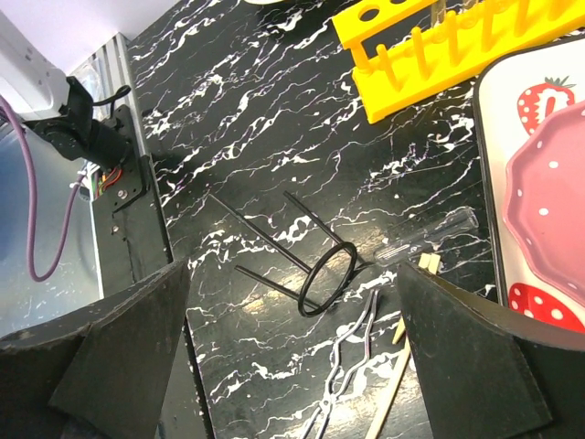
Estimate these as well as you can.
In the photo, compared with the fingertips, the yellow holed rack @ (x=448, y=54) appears higher.
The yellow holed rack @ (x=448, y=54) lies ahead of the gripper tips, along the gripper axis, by 304 millimetres.
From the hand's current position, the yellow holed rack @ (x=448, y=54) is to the right.
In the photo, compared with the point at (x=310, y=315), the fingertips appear higher.
